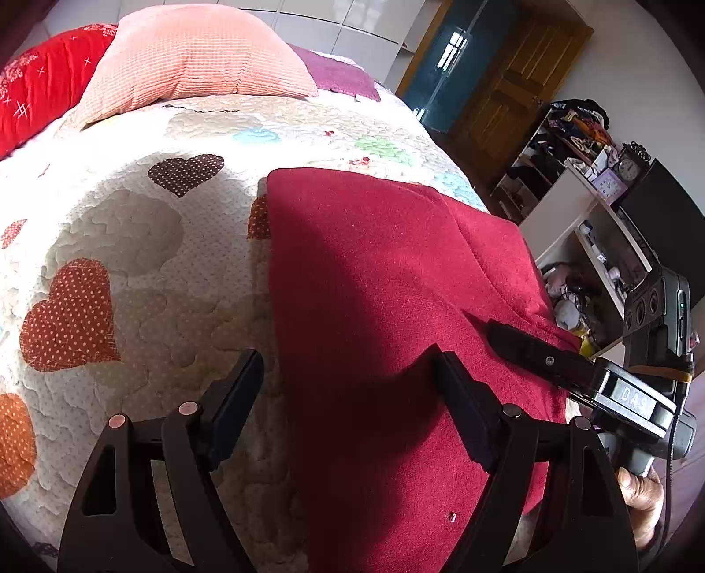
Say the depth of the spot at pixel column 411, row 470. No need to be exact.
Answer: around 9 cm
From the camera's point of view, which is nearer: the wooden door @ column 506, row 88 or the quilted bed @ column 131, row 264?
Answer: the quilted bed
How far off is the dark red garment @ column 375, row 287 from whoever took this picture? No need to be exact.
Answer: around 13 cm
